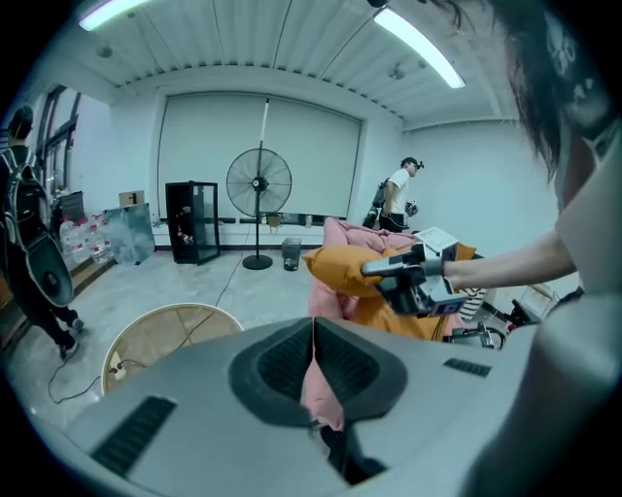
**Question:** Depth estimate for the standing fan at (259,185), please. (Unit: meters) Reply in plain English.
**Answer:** Roughly 1.56 m.

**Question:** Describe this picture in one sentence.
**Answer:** A gripper's view of a bright room shows people wearing equipment, a large standing fan, and a pile of pink and orange soft items that someone is reaching over.

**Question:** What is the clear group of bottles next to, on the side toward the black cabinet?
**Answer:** A large translucent bag.

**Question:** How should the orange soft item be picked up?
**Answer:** Pinch a fold and lift gently.

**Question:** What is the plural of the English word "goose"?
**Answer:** Geese.

